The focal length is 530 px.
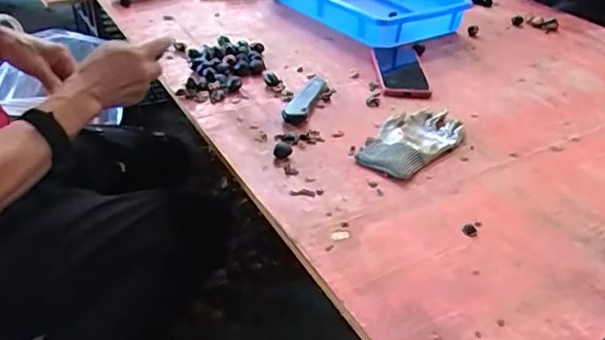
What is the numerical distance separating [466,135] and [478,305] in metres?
0.30

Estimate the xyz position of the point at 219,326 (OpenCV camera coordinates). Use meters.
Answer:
(-0.146, 0.277, 0.947)

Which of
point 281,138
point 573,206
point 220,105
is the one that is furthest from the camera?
point 220,105

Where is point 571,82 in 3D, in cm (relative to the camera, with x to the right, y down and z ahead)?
(46.0, -14.9, 91.3)

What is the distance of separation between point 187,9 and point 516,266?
2.887 feet

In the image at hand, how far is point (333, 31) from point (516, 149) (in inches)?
17.97

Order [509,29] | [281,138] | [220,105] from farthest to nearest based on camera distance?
[509,29] > [220,105] > [281,138]

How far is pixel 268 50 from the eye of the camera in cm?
93.5

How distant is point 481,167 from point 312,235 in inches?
10.34

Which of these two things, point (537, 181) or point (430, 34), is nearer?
point (537, 181)

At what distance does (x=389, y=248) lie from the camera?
1.787ft

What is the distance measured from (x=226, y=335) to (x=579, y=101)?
70.8cm

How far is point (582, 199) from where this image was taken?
0.63 metres

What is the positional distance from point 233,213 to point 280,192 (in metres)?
0.64

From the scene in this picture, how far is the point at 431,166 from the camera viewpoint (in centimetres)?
66.1

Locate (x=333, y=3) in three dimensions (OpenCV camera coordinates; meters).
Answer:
(0.059, -0.324, 1.038)

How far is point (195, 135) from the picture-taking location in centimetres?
150.5

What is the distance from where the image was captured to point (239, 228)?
1.14 meters

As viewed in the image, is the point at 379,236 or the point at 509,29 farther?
the point at 509,29

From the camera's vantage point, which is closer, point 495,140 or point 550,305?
point 550,305

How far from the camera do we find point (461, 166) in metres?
0.67

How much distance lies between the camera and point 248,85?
32.32 inches

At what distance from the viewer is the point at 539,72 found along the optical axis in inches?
37.09
